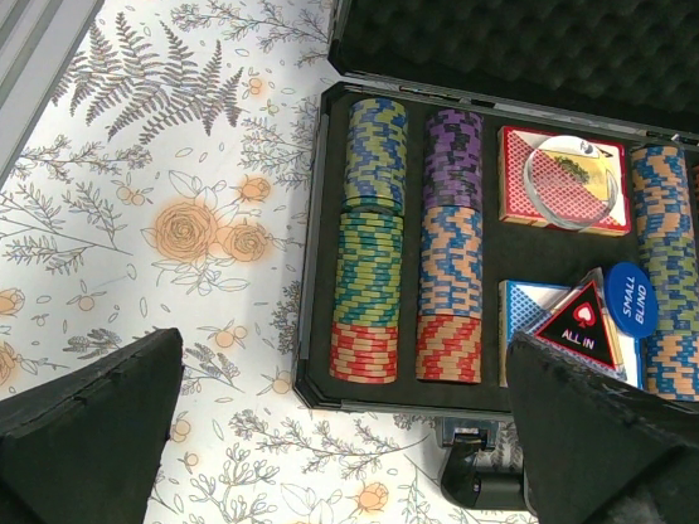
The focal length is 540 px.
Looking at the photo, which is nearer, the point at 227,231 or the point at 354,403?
the point at 354,403

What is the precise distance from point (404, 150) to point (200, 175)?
142 mm

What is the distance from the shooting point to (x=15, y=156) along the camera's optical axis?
0.361m

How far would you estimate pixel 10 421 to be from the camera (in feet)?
0.271

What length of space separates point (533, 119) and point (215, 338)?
0.853 ft

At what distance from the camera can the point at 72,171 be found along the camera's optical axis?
1.180 feet

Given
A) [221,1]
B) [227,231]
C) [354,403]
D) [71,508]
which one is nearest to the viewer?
[71,508]

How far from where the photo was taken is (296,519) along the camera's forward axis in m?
0.331

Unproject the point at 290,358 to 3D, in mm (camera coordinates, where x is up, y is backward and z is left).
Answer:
(-64, -355, 39)

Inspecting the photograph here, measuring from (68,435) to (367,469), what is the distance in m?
0.286

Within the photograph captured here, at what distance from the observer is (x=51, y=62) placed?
0.386m

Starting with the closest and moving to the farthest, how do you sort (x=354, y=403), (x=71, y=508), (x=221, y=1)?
(x=71, y=508)
(x=354, y=403)
(x=221, y=1)

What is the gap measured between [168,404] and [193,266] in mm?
232

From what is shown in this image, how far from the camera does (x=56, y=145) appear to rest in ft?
1.189

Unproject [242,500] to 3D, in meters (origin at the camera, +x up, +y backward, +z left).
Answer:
(-0.147, -0.328, 0.066)

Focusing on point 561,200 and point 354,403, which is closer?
point 354,403

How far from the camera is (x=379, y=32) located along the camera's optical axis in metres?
0.342

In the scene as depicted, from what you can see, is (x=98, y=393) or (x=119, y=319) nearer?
(x=98, y=393)

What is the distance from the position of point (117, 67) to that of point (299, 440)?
288 millimetres

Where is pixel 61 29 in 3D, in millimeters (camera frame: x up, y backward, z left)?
(169, -394, 211)

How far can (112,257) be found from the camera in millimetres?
351

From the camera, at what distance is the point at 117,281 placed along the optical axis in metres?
0.347

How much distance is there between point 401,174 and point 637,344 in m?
0.183
